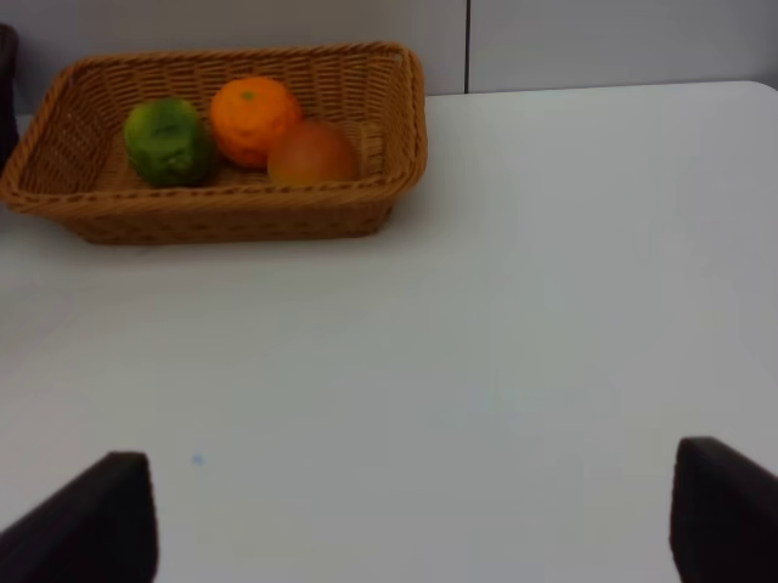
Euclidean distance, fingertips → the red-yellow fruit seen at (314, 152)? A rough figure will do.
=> Roughly 42 centimetres.
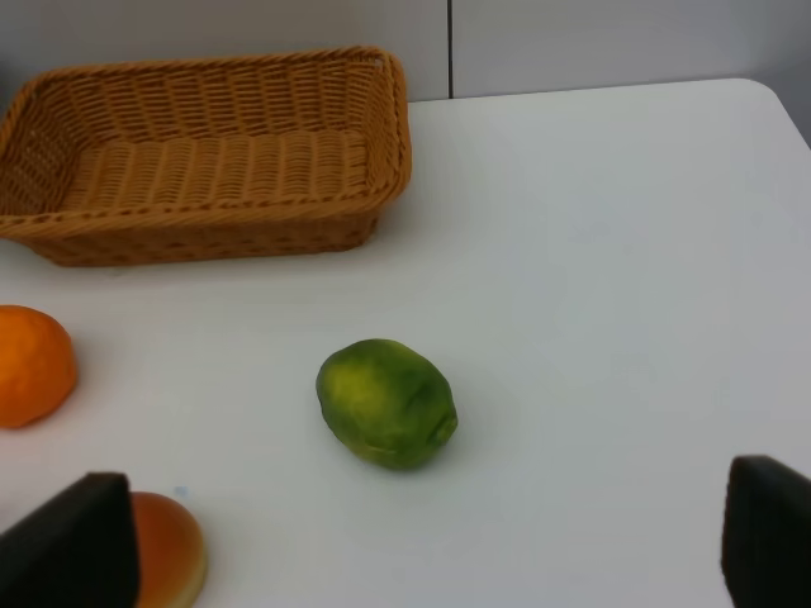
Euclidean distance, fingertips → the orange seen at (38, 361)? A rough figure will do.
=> Roughly 38 centimetres.
